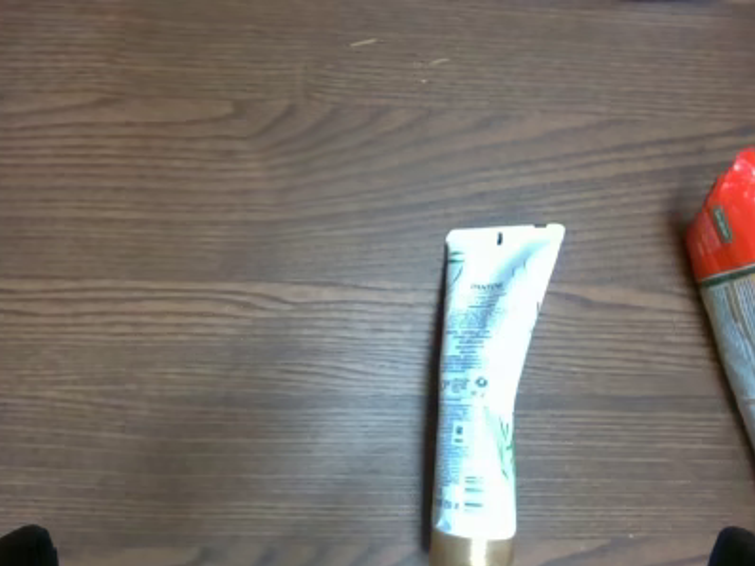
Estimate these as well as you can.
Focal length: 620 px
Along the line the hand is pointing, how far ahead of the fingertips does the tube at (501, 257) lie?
11.3in from the fingertips.
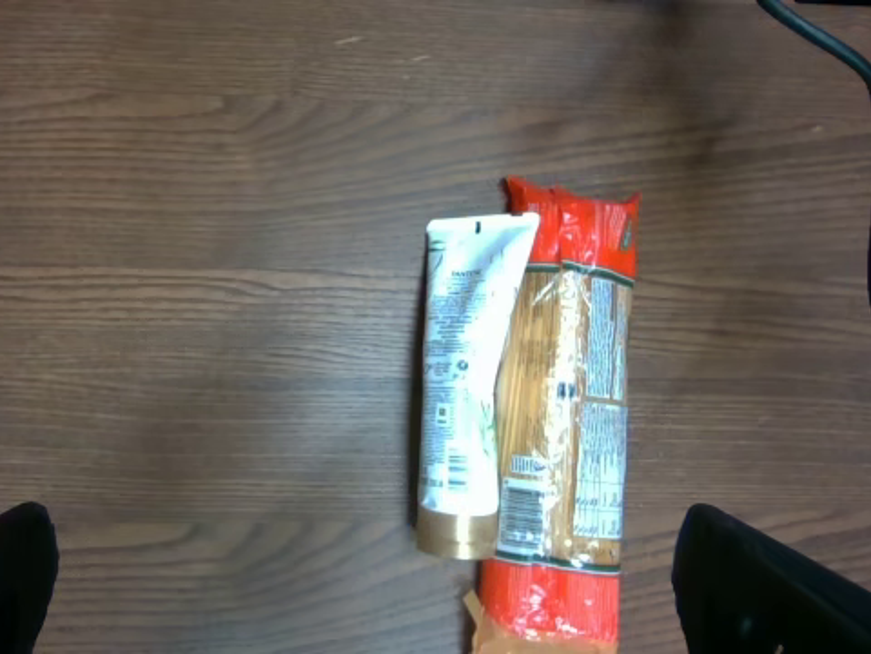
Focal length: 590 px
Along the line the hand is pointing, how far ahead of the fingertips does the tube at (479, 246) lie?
11.3in from the fingertips.
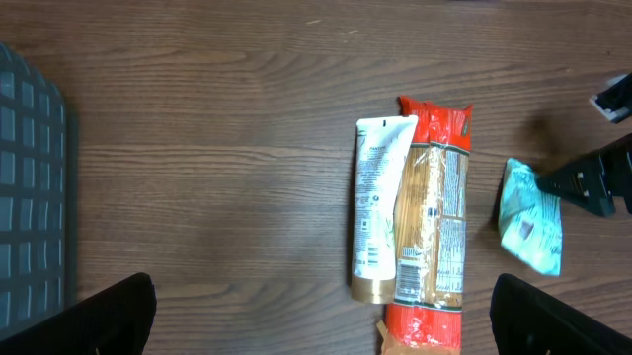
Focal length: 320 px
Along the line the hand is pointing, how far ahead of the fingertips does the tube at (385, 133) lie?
11.3in from the fingertips.
